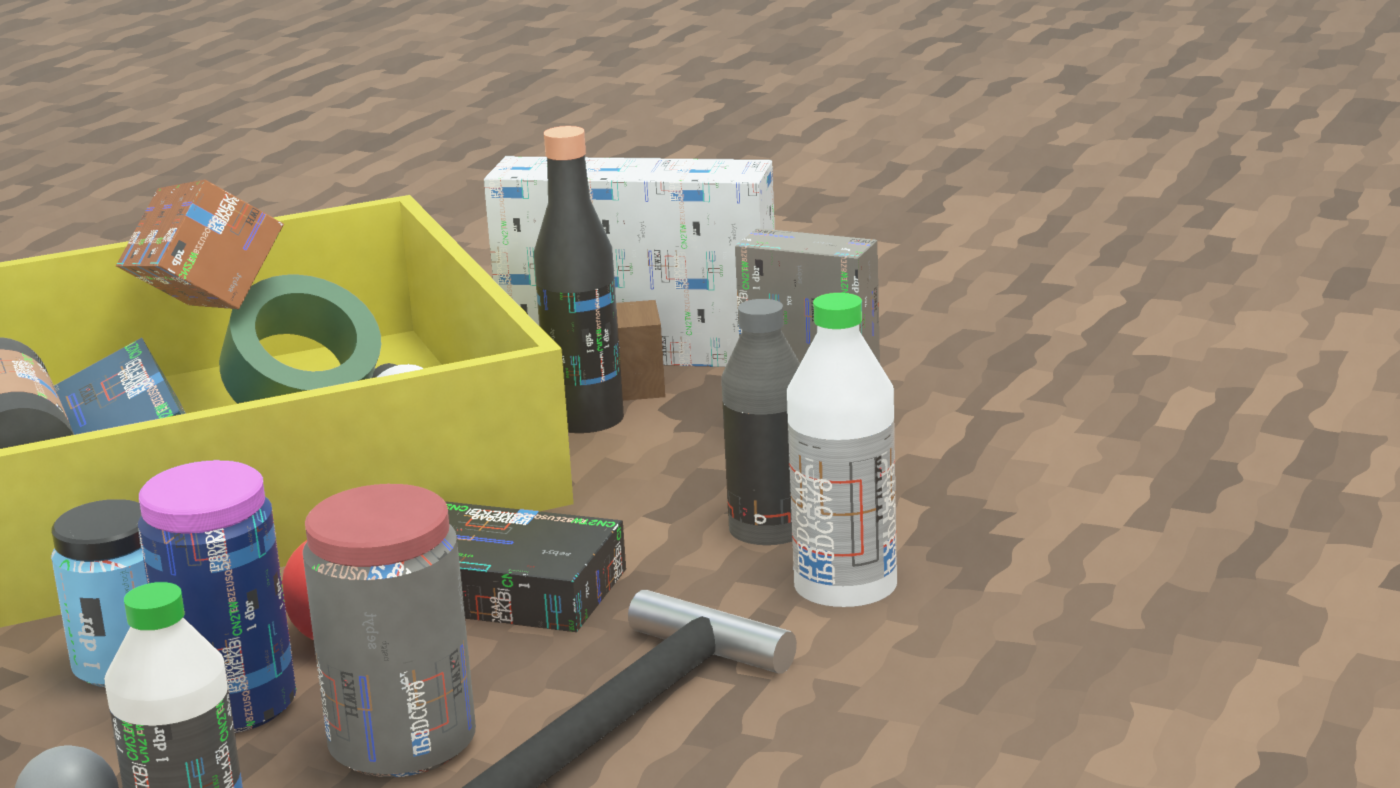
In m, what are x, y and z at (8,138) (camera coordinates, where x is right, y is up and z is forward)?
(-0.787, 0.291, 2.617)

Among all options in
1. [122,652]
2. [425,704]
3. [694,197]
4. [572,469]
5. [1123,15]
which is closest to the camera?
[122,652]

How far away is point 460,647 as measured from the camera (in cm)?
131.9

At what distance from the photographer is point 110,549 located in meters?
1.40

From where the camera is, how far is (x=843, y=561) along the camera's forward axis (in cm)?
147.3

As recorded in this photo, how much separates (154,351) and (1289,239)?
1010 mm

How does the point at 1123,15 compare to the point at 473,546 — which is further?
the point at 1123,15

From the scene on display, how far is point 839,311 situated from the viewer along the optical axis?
1.43m

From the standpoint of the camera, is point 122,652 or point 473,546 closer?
point 122,652

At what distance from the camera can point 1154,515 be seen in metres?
1.58

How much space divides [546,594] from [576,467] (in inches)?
9.87

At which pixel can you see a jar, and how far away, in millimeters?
[224, 576], 1333 millimeters

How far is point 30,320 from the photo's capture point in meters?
1.85

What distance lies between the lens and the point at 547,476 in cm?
163.3

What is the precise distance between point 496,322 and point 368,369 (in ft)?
0.33

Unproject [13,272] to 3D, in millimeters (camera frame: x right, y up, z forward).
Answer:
(-547, 97, 1831)

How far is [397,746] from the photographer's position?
130.9 cm

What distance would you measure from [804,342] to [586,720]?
1.429 feet
